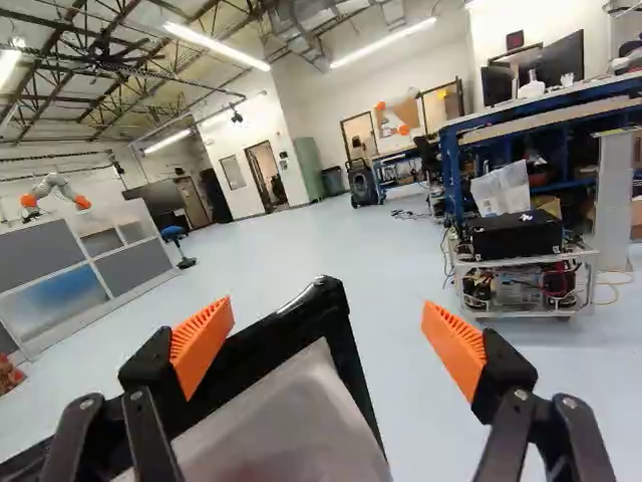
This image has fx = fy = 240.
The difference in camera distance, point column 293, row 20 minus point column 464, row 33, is -0.8 m.
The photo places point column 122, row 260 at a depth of 3.1 m.
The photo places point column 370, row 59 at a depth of 5.9 m.
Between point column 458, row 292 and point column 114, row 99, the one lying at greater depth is point column 114, row 99.
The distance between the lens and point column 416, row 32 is 5.4 m.
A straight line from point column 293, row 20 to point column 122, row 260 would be 5.0 m long.
